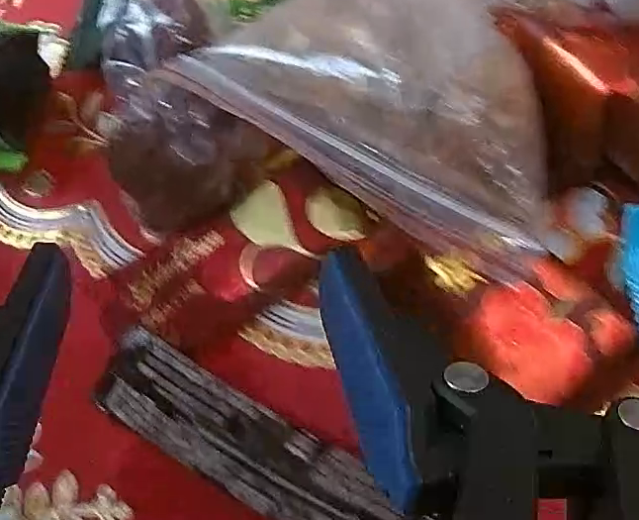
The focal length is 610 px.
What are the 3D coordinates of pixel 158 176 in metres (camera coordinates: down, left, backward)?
(-0.021, 0.040, -0.149)

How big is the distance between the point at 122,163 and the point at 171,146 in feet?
0.05

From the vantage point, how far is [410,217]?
130 millimetres

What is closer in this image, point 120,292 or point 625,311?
point 625,311

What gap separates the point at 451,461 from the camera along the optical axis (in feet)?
0.25

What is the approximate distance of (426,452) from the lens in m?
0.08

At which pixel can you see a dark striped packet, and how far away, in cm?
[260, 450], 13.6 cm

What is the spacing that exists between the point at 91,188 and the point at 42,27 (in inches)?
3.62

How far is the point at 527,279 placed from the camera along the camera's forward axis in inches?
4.89

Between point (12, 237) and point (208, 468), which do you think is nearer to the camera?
point (208, 468)

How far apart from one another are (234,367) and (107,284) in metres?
0.05

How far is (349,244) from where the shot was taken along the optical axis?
154 millimetres

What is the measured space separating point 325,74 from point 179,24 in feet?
0.17

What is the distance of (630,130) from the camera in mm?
128

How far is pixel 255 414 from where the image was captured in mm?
140

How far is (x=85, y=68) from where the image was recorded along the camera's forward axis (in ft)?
0.66

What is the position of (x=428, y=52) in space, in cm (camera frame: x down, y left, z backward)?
(-4.3, -2.4, -12.3)

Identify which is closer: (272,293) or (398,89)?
(398,89)
